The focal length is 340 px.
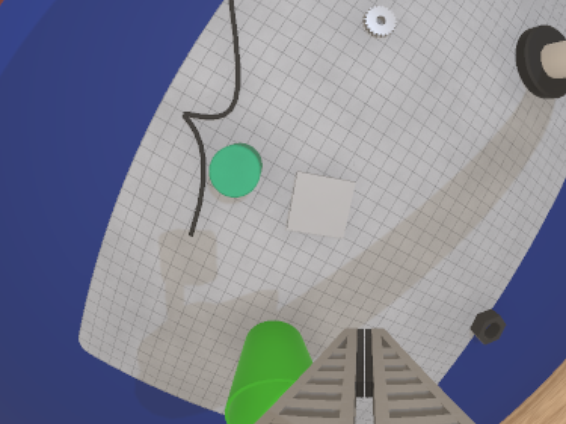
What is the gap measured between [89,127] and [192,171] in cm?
11.9

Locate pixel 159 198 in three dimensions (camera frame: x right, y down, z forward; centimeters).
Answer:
(-12.0, -1.2, 31.9)

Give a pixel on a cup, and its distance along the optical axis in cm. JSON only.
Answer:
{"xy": [264, 364], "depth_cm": 26.6}

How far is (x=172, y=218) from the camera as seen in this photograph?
0.324 metres

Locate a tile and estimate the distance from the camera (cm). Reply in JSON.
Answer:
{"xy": [320, 204], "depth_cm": 31.8}

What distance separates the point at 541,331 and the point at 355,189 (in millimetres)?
370

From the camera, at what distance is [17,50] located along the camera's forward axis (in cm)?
27.6

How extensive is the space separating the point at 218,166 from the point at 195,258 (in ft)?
0.363

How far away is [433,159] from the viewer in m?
0.317

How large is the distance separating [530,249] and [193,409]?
0.474 metres

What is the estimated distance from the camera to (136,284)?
0.339m

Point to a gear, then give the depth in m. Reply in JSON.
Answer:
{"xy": [373, 24], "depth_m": 0.277}

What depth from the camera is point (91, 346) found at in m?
0.357

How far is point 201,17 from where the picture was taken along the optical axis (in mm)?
281

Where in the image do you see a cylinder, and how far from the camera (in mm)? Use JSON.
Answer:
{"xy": [236, 169], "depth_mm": 269}

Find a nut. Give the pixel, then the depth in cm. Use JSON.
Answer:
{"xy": [492, 331], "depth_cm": 36.1}

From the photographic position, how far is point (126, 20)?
27.8 cm

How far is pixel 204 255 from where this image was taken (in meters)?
0.333

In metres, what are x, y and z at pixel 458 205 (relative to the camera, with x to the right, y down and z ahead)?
(0.184, -0.006, 0.330)
